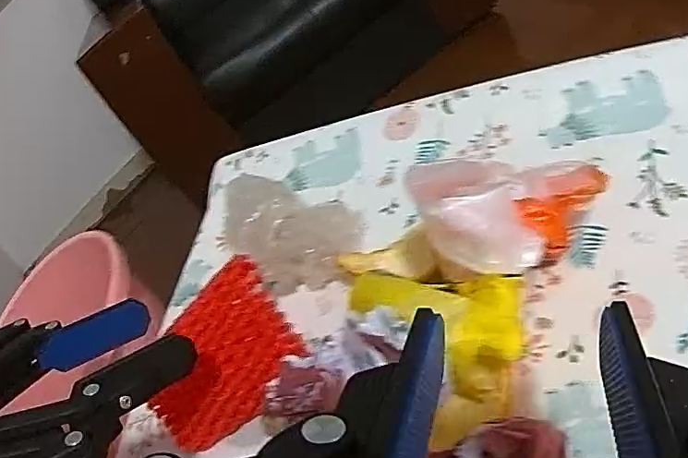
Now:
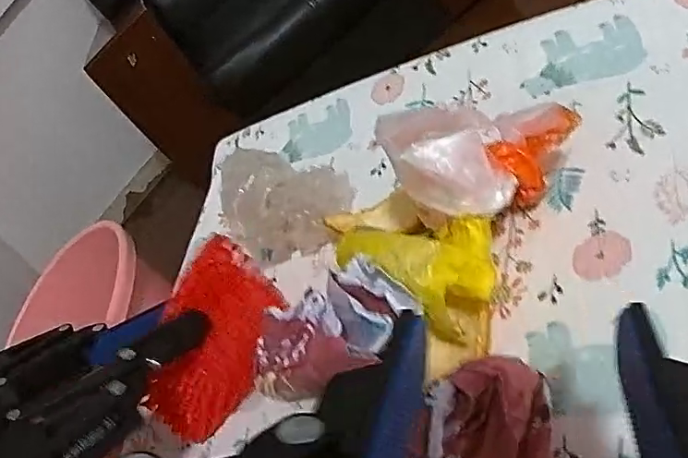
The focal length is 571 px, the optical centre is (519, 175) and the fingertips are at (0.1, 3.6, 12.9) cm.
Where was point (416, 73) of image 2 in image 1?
[431, 111]
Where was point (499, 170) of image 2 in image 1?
[527, 228]
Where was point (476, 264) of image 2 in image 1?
[505, 324]
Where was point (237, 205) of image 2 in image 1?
[244, 233]
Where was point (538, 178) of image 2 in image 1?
[563, 236]
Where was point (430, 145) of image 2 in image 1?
[462, 201]
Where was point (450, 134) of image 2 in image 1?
[481, 189]
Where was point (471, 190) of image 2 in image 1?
[500, 248]
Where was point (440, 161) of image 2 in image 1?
[470, 217]
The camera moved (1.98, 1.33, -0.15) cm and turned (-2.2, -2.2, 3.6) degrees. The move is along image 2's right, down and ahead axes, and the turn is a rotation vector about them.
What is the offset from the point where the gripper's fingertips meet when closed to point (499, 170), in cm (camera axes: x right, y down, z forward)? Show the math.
In image 1: (527, 228)
Lens distortion: small
With the camera's turn undone = (527, 228) rotated by (2.2, 2.2, -3.6) degrees = (552, 205)
Disparity in x = 552 − 499 = 53 px
Pixels from centre = 552 − 519 = 33 px
Depth = (focal length × move right − pixels from centre × move ahead) / disparity = (571 × 1.98 − 33 × (-0.15)) / 53 = (1130.58 − (-4.95)) / 53 = 1135.53 / 53 = 21.4 cm
Right of the camera = (x − centre x) × depth / focal length = (499 − 519) × 21.4 / 571 = -0.7 cm
Down from the camera = (y − centre y) × depth / focal length = (170 − 175) × 21.4 / 571 = -0.2 cm
Offset = (right, down, depth) − fingertips = (-0.7, -0.2, 21.4) − (0.1, 3.6, 12.9) = (-0.8, -3.8, 8.5) cm
Between the fingers? no
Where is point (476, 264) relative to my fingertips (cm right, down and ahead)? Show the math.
In image 1: (505, 324)
Lens distortion: small
With the camera's turn undone = (505, 324) rotated by (2.2, 2.2, -3.6) degrees = (536, 301)
Disparity in x = 536 − 476 = 60 px
Pixels from centre = 536 − 519 = 17 px
Depth = (focal length × move right − pixels from centre × move ahead) / disparity = (571 × 1.98 − 17 × (-0.15)) / 60 = (1130.58 − (-2.55)) / 60 = 1133.13 / 60 = 18.9 cm
Right of the camera = (x − centre x) × depth / focal length = (476 − 519) × 18.9 / 571 = -1.4 cm
Down from the camera = (y − centre y) × depth / focal length = (264 − 175) × 18.9 / 571 = 2.9 cm
Offset = (right, down, depth) − fingertips = (-1.4, 2.9, 18.9) − (0.1, 3.6, 12.9) = (-1.5, -0.7, 6.0) cm
Between the fingers? no
